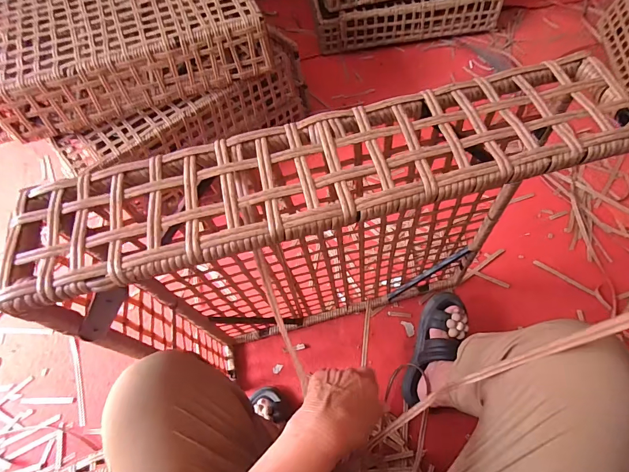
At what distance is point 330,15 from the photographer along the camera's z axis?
1415 millimetres

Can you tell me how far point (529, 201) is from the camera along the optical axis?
105.4 centimetres

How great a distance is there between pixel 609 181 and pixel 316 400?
3.985ft

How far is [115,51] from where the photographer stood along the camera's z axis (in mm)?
829

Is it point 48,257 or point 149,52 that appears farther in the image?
point 149,52

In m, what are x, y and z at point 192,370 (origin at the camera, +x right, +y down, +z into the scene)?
(-0.145, 0.164, 0.429)

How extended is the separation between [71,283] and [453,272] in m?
0.838

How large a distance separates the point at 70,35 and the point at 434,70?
1.203 m

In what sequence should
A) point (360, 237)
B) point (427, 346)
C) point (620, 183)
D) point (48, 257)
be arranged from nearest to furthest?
point (48, 257)
point (360, 237)
point (427, 346)
point (620, 183)

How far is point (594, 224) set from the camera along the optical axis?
99.1 centimetres

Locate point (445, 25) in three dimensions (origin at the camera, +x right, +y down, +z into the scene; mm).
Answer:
(541, -854, 1461)

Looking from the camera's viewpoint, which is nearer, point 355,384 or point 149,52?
point 355,384

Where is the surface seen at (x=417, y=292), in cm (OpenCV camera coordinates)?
(27.5, 15.3, 91.3)

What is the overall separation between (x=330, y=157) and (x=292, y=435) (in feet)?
0.886

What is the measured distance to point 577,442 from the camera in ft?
1.063

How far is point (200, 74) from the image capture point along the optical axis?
91.1 centimetres

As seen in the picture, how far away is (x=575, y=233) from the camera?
0.981 m

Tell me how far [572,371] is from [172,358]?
1.457 feet

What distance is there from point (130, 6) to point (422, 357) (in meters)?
1.076

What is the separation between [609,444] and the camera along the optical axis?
31.3 cm

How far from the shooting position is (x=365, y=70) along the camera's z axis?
1.472m

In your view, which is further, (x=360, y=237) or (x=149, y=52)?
(x=149, y=52)

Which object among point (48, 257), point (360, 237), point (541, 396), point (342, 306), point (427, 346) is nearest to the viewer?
point (48, 257)
